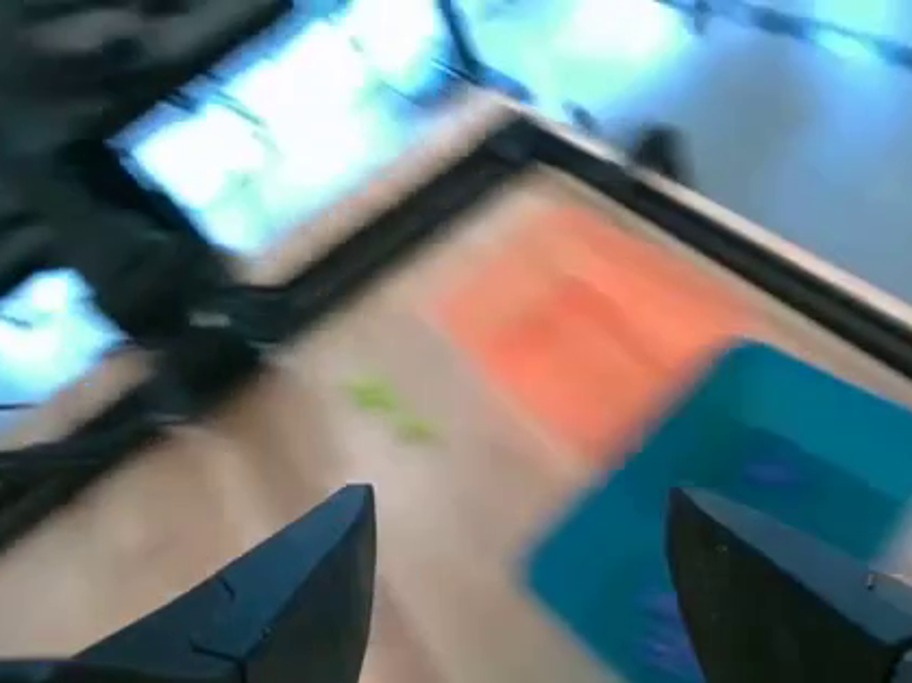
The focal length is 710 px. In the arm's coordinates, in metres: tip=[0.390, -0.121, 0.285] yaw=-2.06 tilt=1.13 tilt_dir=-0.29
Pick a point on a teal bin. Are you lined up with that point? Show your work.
Teal bin: at (782, 438)
Where the gripper would land if lowered straight down: below the picture
Offset right in the picture: about 0.074 m
Offset up in the picture: about 0.196 m
Picture right, in the arm's axes = (cos(yaw), sin(yaw)) = (cos(-2.06), sin(-2.06)) = (-0.470, -0.883)
Picture up, in the arm's axes = (-sin(yaw), cos(yaw)) = (0.883, -0.470)
Move = offset right * picture right + offset up * picture up = 0.074 * (-0.470, -0.883) + 0.196 * (0.883, -0.470) = (0.138, -0.157) m
Goal = tip + move = (0.390, -0.121) + (0.138, -0.157) = (0.528, -0.278) m
Distance to move = sqrt(0.138^2 + (-0.157)^2) = 0.209 m
Lined up (within 0.02 m)? 0.209 >= 0.02, so no
